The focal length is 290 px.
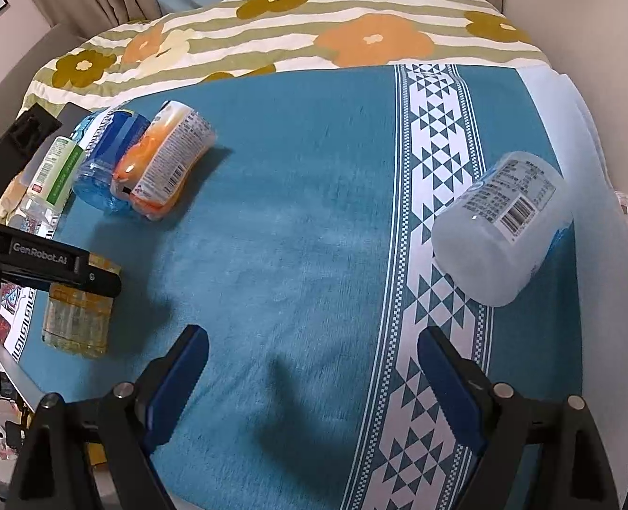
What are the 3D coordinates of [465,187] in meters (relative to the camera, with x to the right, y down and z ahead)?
(0.107, -0.047, 0.181)

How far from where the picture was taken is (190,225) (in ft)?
0.700

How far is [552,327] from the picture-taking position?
0.137 meters

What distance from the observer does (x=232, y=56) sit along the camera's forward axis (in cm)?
61.4

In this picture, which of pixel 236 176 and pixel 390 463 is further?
pixel 236 176

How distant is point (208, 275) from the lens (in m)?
0.195

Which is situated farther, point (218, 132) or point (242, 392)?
point (218, 132)

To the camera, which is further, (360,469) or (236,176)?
(236,176)

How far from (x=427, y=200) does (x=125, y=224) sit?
25.9 cm

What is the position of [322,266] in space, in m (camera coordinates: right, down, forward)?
(0.005, 0.007, 0.182)

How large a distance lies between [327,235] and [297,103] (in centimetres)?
13.9

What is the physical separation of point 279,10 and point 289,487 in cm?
103.6

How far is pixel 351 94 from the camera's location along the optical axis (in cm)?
23.3

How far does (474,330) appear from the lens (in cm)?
15.0

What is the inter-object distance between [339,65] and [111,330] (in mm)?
616

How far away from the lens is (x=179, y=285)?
0.197 metres

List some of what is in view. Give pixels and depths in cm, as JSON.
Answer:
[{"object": "flowered quilt", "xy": [309, 32], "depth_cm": 58.7}, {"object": "white bottle", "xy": [499, 222], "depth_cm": 11.1}, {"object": "teal cloth", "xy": [286, 237], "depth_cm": 19.4}]

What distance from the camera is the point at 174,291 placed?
0.196 metres
